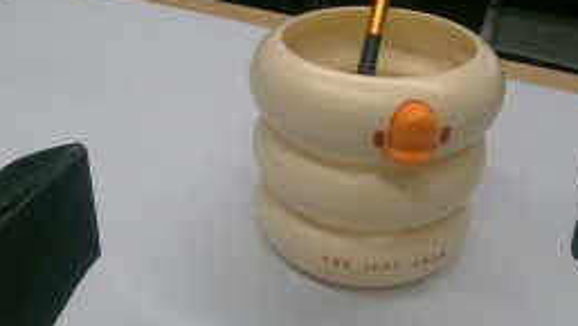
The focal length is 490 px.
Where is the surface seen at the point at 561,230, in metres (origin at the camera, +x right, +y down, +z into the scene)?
(0.140, 0.035, 0.250)

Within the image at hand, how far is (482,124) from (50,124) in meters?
0.28

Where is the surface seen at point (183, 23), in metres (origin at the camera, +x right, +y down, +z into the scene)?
(-0.108, -0.143, 0.498)

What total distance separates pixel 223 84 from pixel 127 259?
191mm

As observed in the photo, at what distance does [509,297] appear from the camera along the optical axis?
214mm

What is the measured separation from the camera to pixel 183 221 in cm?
25.5

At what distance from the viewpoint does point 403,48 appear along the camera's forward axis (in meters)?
0.23

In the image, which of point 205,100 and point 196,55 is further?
point 196,55

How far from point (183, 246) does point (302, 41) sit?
11.3 cm

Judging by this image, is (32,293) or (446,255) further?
(446,255)

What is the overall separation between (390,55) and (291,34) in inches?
2.21

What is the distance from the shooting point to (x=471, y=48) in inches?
7.87

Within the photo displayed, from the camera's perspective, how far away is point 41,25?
0.48 metres

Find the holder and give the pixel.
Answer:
[376, 158]

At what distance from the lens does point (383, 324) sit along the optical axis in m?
0.20

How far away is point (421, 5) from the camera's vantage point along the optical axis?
1663mm

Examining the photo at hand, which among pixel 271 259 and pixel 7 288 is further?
pixel 271 259

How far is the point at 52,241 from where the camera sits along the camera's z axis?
0.08 m
